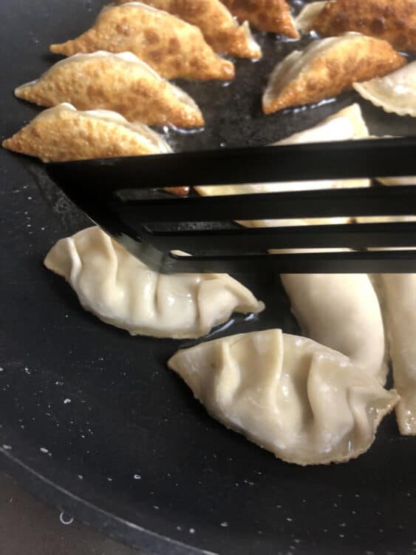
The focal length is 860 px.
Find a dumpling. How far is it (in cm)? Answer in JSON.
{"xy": [287, 394], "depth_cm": 31.4}
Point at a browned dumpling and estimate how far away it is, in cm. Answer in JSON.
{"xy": [114, 89], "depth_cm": 37.0}
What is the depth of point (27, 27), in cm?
41.1
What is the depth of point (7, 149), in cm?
36.8
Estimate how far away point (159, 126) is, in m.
0.38
